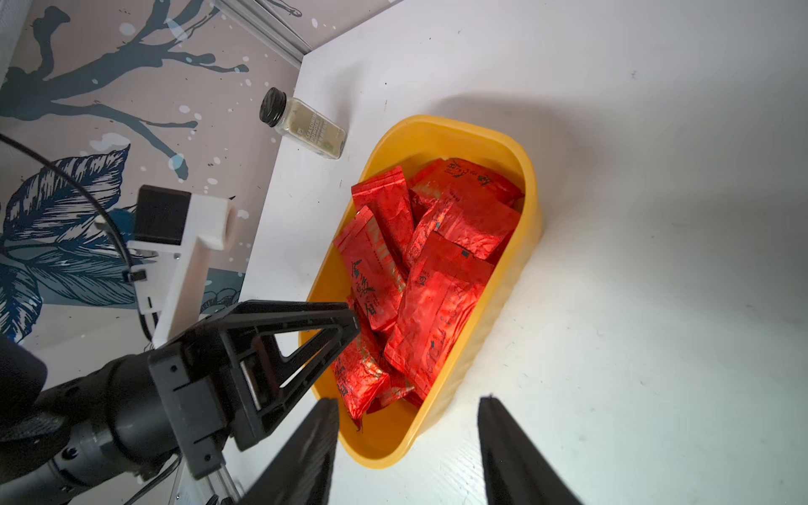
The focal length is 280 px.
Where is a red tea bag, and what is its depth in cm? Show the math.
Location: (450, 276)
Opposite edges: (401, 301), (460, 332)
Apparent size = sqrt((460 - 401)**2 + (332 - 301)**2) = 67 px
True size ~ 4.8 cm
Distance = focal length * true size / apparent size = 280 * 4.8 / 67 = 20.1 cm
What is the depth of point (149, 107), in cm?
46.8
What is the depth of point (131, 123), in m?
0.456
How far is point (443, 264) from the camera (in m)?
0.193
